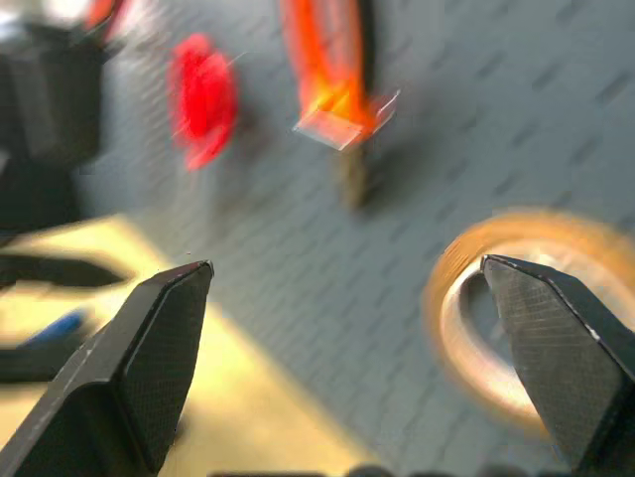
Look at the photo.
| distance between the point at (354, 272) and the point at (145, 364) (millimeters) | 213 |
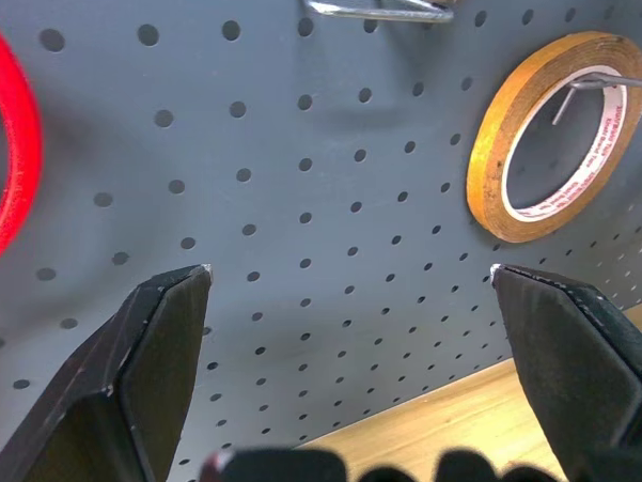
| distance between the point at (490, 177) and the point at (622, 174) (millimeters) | 118 |
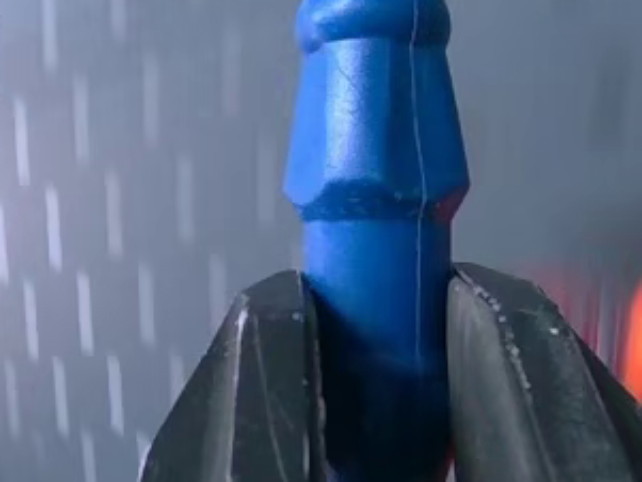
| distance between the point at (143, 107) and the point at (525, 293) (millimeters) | 144 |
